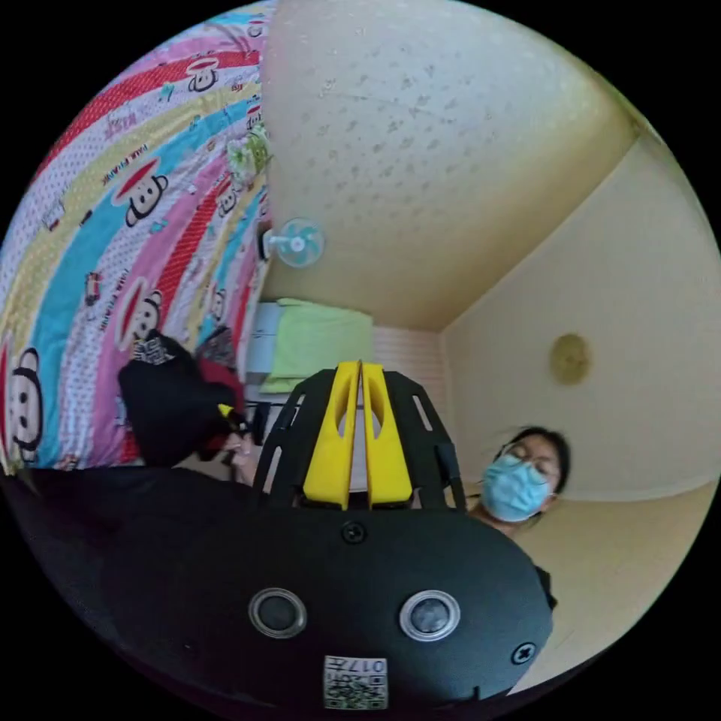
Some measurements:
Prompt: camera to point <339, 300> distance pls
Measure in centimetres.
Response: 215.3cm.

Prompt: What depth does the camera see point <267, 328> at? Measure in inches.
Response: 77.3in.

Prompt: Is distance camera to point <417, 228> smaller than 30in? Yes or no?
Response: No.

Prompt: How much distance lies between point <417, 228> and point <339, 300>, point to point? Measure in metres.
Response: 1.079m.

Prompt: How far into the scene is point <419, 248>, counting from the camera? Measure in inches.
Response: 61.4in.

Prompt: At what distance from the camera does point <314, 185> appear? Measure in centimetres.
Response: 105.5cm.

